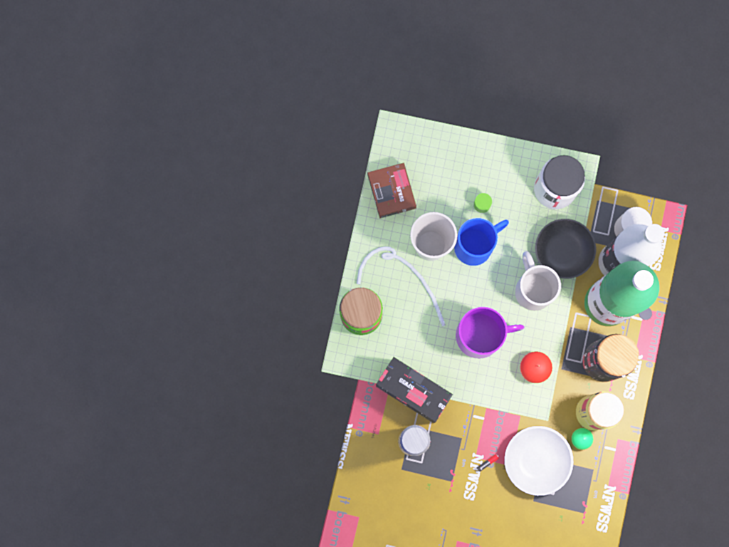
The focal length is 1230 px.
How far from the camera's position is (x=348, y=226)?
3015 mm

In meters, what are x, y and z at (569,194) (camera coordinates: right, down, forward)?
(0.371, -0.144, 2.224)

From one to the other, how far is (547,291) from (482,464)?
34.5 centimetres

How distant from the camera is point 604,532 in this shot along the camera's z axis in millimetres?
2250

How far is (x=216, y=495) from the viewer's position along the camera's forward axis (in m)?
2.92

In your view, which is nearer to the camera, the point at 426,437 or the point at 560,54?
the point at 426,437

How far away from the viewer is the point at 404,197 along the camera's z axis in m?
2.32

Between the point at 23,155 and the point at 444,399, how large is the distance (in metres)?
1.40

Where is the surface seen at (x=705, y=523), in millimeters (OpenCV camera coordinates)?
(808, 592, 2905)

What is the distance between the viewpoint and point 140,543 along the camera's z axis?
114.39 inches

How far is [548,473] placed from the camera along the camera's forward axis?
226.3 centimetres

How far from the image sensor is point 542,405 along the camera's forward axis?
228.5 cm

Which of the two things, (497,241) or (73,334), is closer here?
(497,241)

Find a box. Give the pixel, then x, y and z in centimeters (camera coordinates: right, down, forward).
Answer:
(413,389), at (8.9, 21.0, 221.5)

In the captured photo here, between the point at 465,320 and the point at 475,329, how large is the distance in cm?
2.6

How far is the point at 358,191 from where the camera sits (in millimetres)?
3028

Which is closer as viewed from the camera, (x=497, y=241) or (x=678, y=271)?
(x=497, y=241)

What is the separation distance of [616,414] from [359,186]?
3.586 ft
